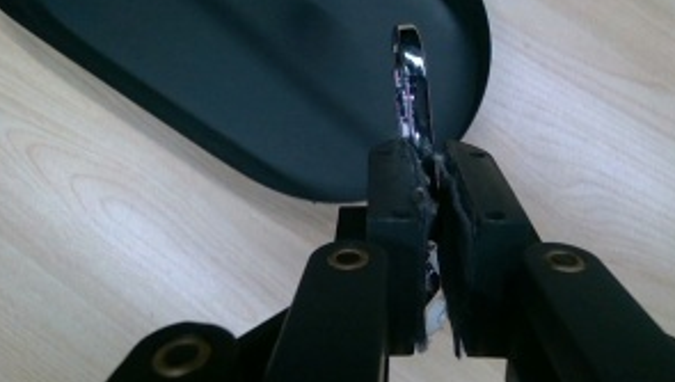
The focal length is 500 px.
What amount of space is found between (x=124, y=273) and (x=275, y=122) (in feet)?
0.368

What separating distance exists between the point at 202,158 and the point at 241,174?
23mm

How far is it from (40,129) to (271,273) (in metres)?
0.148

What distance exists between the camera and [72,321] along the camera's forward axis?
275 mm

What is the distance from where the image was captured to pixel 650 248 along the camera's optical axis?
252 mm

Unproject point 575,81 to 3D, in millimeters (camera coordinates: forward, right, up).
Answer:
(260, 132, 61)

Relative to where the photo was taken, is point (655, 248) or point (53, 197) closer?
point (655, 248)

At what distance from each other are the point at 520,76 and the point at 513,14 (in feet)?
0.117

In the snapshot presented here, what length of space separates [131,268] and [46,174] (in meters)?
0.069

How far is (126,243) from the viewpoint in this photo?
0.275 m

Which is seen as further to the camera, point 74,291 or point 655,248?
point 74,291

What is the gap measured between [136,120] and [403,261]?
0.235 m

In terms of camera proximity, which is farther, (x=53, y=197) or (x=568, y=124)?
(x=53, y=197)

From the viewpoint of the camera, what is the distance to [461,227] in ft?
0.278

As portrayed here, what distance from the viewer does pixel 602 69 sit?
0.259 meters

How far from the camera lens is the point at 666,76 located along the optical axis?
0.256 metres

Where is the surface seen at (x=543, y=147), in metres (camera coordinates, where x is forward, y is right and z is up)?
(0.260, 0.112, 0.024)

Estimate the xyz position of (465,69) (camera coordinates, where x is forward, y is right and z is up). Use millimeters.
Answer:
(262, 70, 66)

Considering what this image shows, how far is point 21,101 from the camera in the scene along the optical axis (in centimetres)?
28.4

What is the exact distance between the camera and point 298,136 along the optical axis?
26.8 centimetres

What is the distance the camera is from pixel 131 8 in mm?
280
